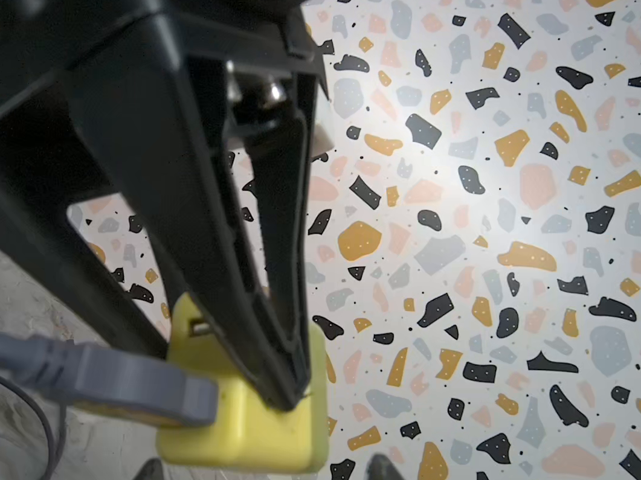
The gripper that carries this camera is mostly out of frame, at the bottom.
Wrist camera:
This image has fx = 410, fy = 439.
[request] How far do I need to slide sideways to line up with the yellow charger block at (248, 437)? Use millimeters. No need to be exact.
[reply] 5 to the left
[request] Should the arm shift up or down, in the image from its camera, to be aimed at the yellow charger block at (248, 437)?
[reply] up
